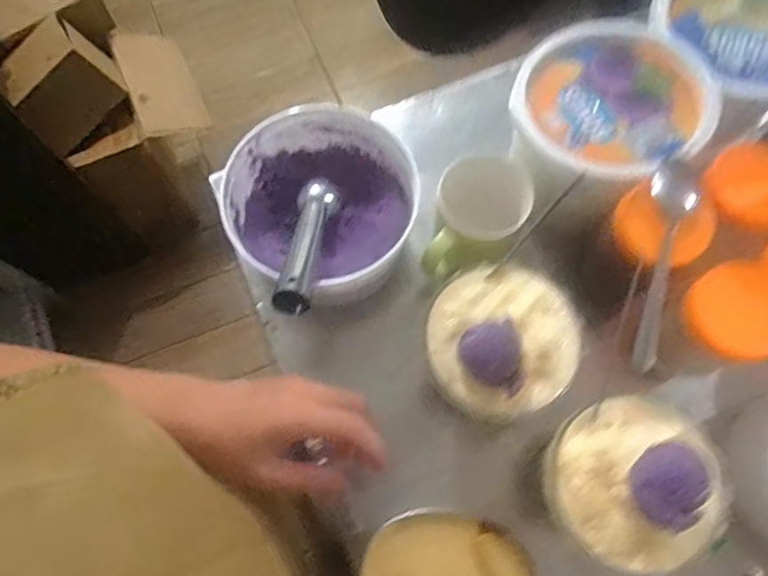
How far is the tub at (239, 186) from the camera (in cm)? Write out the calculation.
Opposite edges: (208, 183), (421, 183)
Physical size: about 19.8 cm
Size in the image = 421 - 208 = 213 px
Focal length: about 570 px
Depth = focal length * physical size / size in the image = 570 * 19.8 / 213 = 53.0 cm
